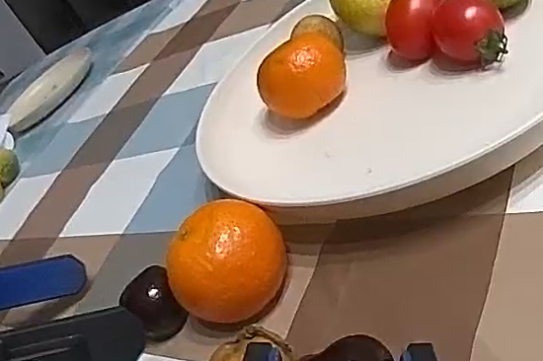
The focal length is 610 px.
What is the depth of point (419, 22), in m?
0.258
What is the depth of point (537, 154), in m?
0.202
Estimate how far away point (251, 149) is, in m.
0.276
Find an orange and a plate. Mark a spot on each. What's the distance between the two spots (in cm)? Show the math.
Orange: pixel (229, 252), depth ≈ 19.1 cm
Plate: pixel (416, 133), depth ≈ 23.6 cm
Difference in the image plane ≈ 7.9 cm
Depth difference = 23.6 − 19.1 = 4.5 cm
Straight-line distance = √(difference in the image plane² + depth difference²) = √(7.9² + 4.5²) = 9.1 cm
